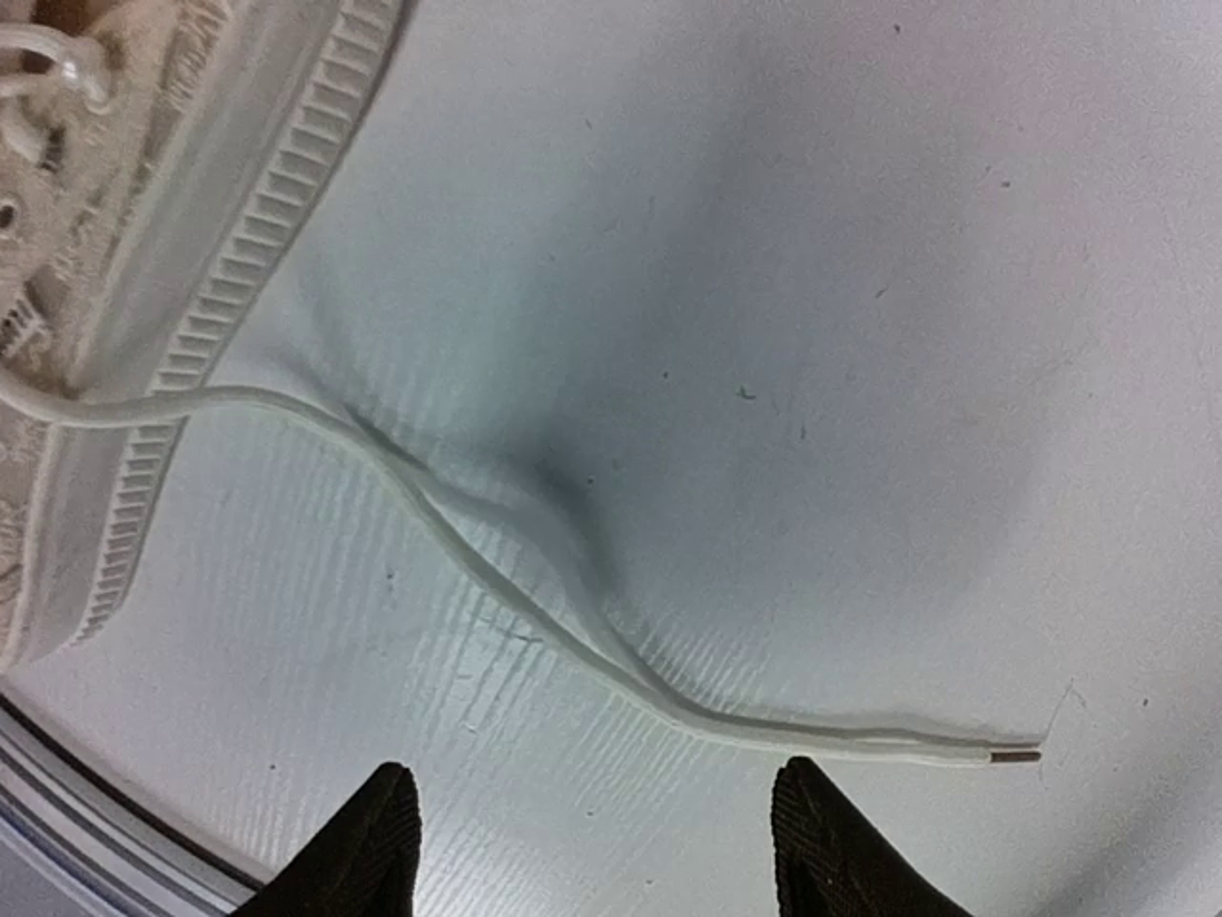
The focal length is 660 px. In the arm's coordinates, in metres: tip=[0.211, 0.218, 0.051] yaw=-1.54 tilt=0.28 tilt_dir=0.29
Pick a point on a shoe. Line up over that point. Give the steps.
Shoe: pixel (176, 132)
Where the gripper would land: (624, 638)
Error right in the image ≈ -0.076 m
Error up in the image ≈ 0.107 m
Image right, in the arm's axes = (cos(yaw), sin(yaw)) = (cos(-1.54), sin(-1.54)) = (0.031, -1.000)
Image up, in the arm's axes = (-sin(yaw), cos(yaw)) = (1.000, 0.031)
Move = error right × image right + error up × image up = -0.076 × (0.031, -1.000) + 0.107 × (1.000, 0.031) = (0.105, 0.079) m
New position = tip + move = (0.211, 0.218) + (0.105, 0.079) = (0.316, 0.297) m
Length of the move = √(0.105² + 0.079²) = 0.131 m
Lined up already (within 0.02 m)? 0.131 ≥ 0.02, so no
